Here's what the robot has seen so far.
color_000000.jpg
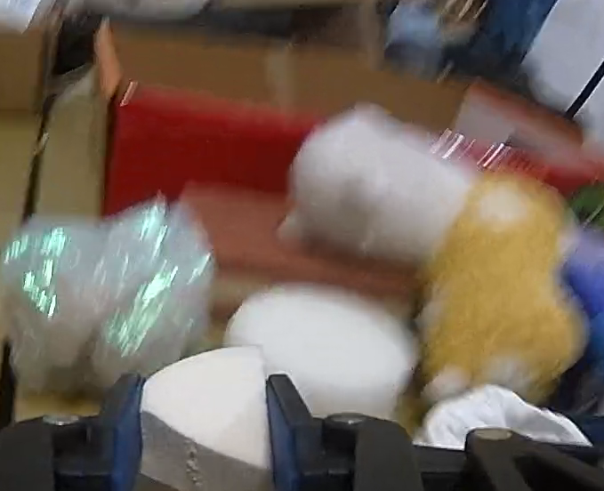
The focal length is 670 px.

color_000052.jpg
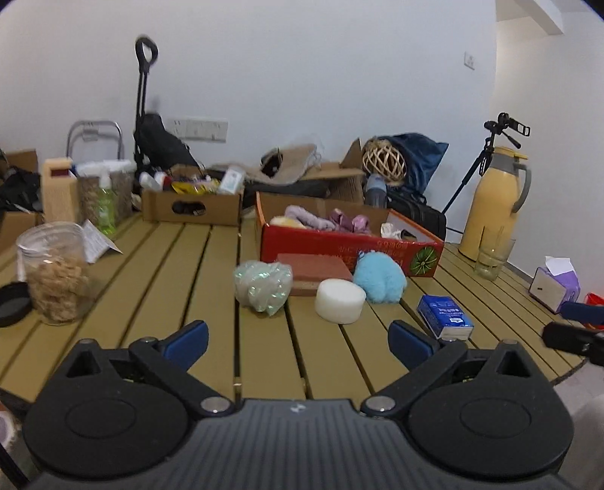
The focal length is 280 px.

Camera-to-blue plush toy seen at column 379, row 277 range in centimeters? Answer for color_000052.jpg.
40.0 cm
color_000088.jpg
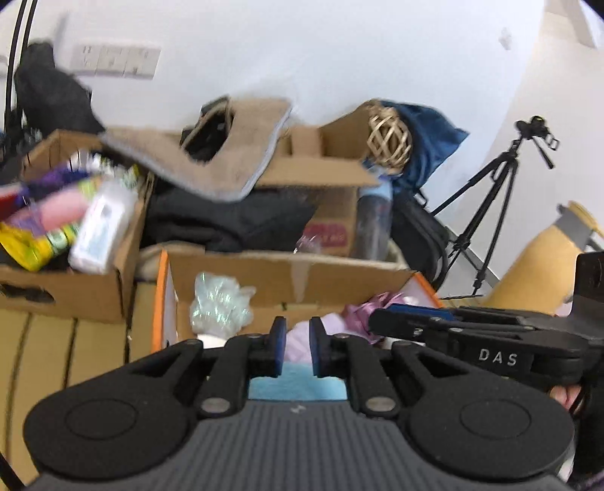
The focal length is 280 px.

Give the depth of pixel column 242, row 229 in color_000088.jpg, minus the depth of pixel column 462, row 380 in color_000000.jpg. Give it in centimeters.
11.1 cm
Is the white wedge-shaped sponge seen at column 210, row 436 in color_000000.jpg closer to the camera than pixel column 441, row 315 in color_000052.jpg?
Yes
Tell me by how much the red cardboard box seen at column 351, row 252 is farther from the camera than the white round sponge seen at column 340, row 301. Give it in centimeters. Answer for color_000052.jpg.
11.9 cm
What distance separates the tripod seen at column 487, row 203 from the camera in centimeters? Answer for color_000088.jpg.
86.5 cm
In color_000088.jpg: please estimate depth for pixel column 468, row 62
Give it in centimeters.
75.1 cm
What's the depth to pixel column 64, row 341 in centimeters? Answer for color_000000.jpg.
18.5 cm
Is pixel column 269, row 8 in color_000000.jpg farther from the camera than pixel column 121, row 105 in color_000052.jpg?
No
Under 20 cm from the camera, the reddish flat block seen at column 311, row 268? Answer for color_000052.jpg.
No
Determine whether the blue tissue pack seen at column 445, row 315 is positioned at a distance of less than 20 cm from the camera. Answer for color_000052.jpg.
No
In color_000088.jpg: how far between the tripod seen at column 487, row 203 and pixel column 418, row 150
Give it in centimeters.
39.5 cm
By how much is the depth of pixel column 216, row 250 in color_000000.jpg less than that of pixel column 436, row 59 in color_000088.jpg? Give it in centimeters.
46.8 cm
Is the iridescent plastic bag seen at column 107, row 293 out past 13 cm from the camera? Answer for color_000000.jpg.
Yes
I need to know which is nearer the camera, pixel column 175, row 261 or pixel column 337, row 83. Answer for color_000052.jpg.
Pixel column 175, row 261
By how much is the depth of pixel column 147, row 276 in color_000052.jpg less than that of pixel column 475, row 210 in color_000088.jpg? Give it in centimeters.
84.2 cm
